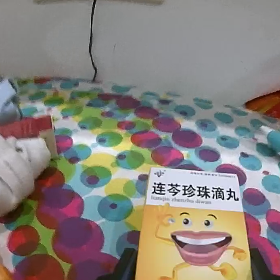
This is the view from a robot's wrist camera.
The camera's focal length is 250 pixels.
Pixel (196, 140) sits 243 mm from the camera.
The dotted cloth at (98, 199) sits 175 mm from the camera.
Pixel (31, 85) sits 319 mm from the camera.
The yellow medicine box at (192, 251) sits 101 mm from the camera.
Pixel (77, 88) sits 314 mm from the camera.
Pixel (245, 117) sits 291 mm from the camera.
